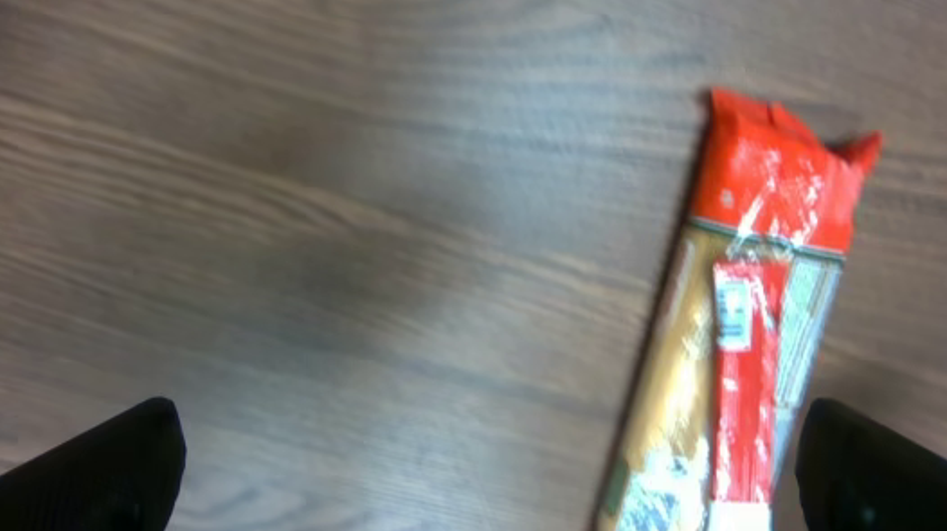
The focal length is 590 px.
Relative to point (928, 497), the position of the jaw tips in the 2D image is higher.
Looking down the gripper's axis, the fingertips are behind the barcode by 166 mm.
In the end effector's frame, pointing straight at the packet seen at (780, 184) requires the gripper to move down.
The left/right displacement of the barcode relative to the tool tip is 121 mm right.
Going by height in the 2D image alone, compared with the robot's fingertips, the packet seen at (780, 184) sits higher.
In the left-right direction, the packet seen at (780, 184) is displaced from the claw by 142 mm right.
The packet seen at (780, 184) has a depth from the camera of 276 mm.
